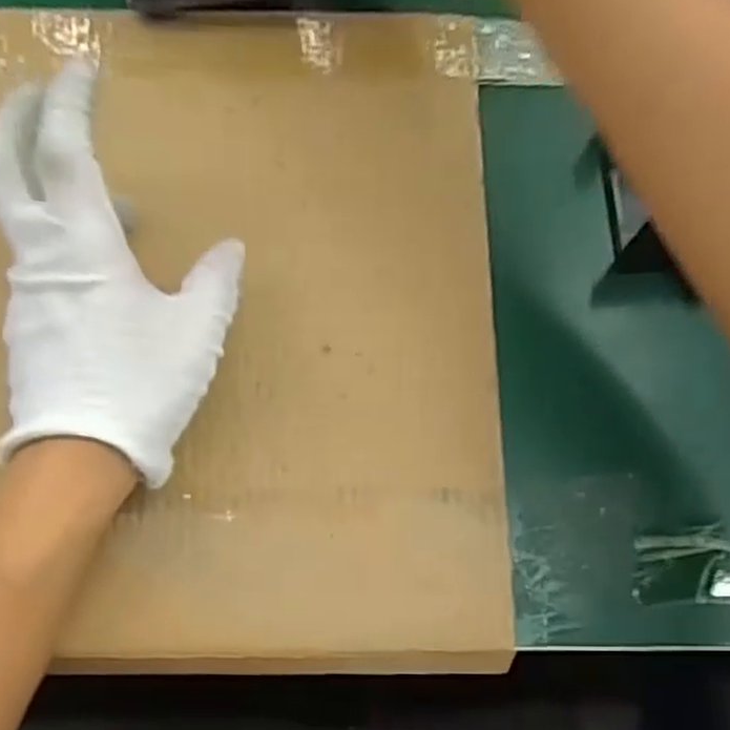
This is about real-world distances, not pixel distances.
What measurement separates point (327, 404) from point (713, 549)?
0.635 feet

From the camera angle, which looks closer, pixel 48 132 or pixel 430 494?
pixel 48 132

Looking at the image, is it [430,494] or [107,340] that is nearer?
[107,340]

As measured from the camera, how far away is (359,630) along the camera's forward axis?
361 millimetres

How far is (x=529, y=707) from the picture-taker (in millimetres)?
509

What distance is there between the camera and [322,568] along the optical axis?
1.202ft

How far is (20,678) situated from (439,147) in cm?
33.2

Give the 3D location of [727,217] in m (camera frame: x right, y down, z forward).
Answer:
(0.123, -0.047, 0.305)

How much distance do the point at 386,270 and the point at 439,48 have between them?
5.21 inches

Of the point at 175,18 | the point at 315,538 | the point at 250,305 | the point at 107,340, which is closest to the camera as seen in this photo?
the point at 107,340

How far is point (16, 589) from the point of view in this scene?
29.0 cm

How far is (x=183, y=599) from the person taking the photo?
350 millimetres

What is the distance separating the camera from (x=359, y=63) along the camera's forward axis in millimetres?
469

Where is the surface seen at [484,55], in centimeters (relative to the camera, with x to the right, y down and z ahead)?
(6.2, -16.2, 48.0)

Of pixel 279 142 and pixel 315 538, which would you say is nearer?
pixel 315 538

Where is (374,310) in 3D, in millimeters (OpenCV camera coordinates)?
(3, -25, 414)

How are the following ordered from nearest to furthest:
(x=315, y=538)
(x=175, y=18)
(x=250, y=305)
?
(x=315, y=538) < (x=250, y=305) < (x=175, y=18)

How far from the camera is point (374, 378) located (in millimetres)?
401

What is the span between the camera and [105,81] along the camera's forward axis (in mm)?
424

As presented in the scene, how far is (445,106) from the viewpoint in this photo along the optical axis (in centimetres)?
46.4

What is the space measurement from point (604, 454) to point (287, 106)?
24.3 cm

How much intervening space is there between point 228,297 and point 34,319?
81 mm

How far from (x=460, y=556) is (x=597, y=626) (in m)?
0.069
